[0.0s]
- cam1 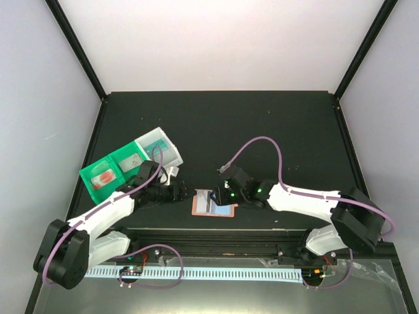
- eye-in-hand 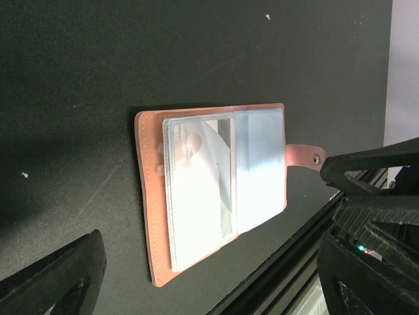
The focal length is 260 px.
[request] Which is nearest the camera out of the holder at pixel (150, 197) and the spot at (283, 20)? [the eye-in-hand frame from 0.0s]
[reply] The holder at pixel (150, 197).
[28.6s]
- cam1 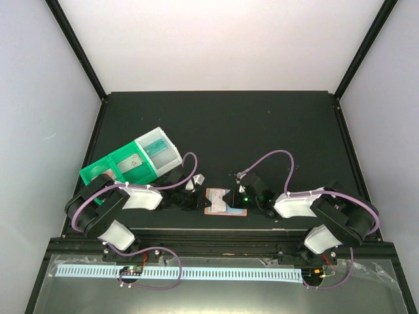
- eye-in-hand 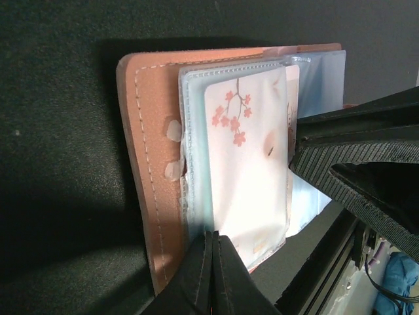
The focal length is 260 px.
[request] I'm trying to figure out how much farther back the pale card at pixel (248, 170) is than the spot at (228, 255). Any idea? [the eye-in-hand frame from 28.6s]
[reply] About 0.023m.
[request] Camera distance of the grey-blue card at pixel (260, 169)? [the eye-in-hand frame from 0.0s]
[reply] About 0.212m.
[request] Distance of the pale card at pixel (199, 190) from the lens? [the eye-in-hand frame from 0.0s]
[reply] About 0.163m.
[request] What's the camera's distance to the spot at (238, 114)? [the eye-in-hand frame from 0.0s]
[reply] About 0.185m.
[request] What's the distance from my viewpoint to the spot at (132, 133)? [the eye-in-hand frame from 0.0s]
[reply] About 0.137m.
